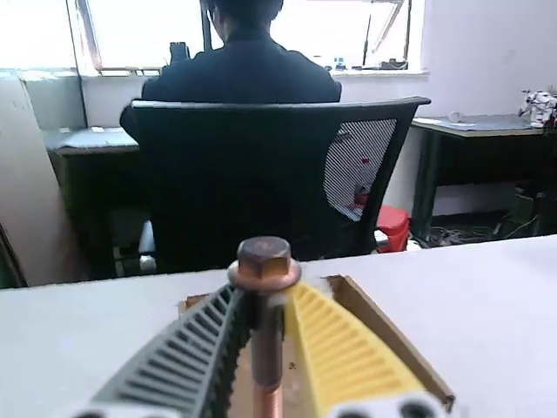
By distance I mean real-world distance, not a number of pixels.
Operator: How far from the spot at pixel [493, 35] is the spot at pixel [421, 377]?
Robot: 2.446 metres.
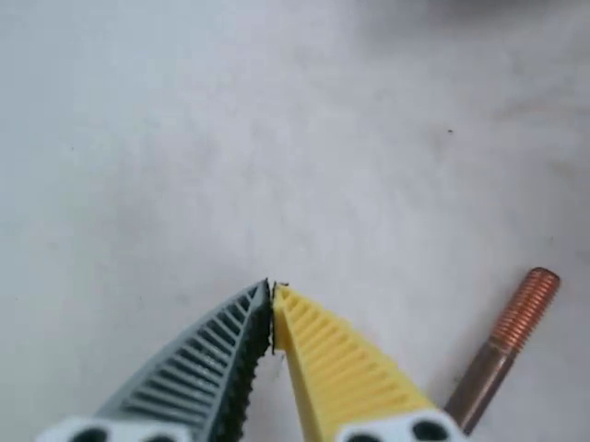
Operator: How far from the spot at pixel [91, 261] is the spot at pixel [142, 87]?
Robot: 0.098 metres.
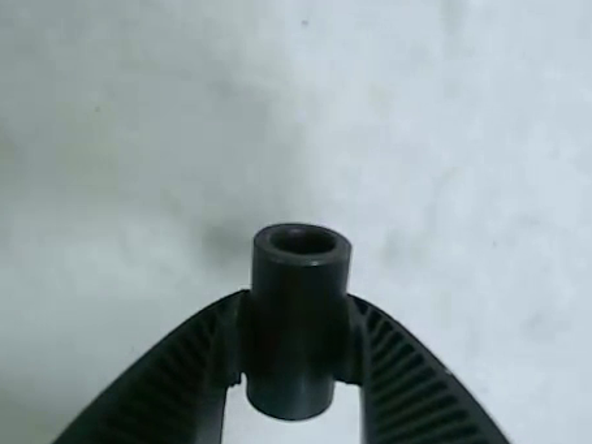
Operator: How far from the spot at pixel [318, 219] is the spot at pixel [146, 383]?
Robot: 0.062 metres.
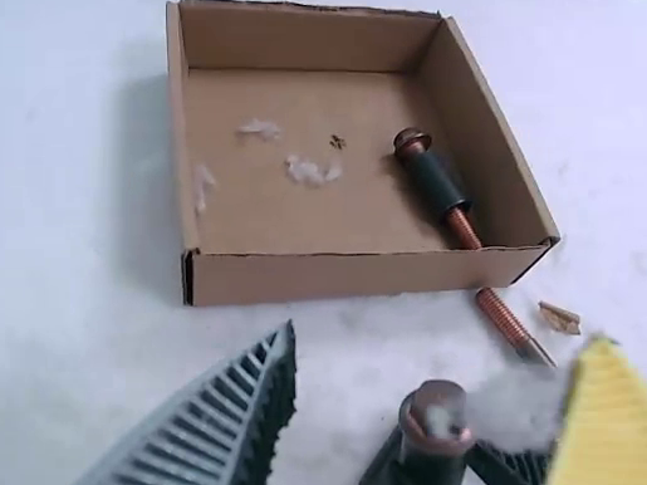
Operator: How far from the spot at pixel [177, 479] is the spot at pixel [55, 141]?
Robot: 0.247 metres.
